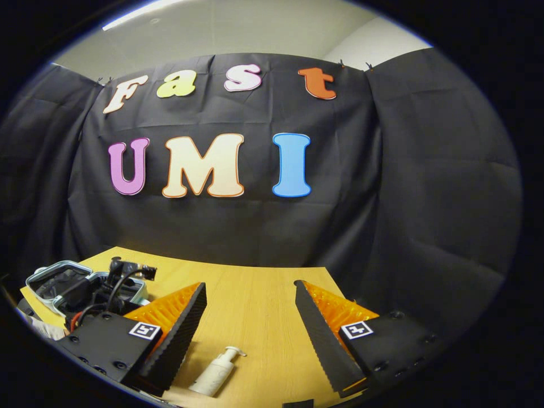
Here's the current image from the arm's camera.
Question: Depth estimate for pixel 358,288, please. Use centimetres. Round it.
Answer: 89 cm from the camera.

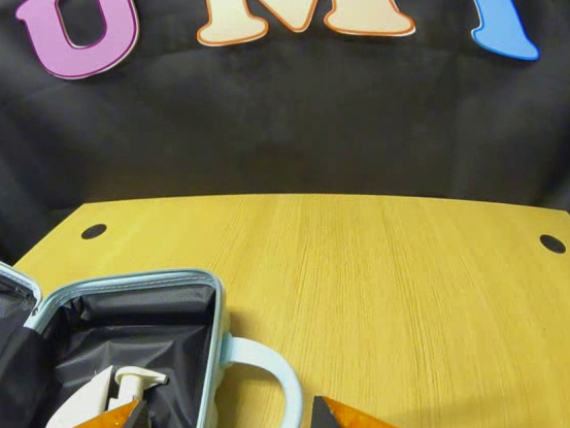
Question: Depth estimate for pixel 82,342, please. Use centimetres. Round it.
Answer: 33 cm from the camera.

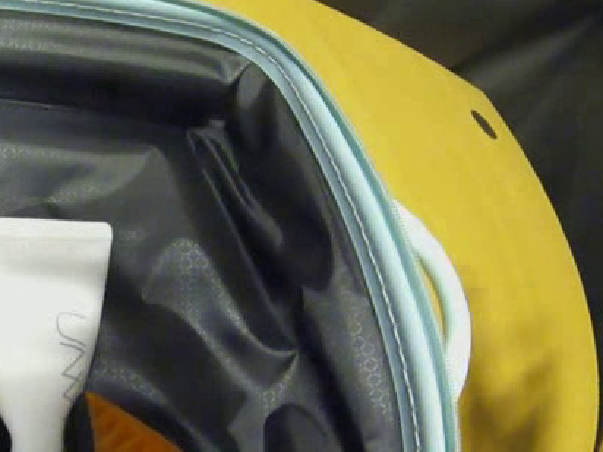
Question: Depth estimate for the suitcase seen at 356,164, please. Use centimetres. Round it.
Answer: 20 cm from the camera.

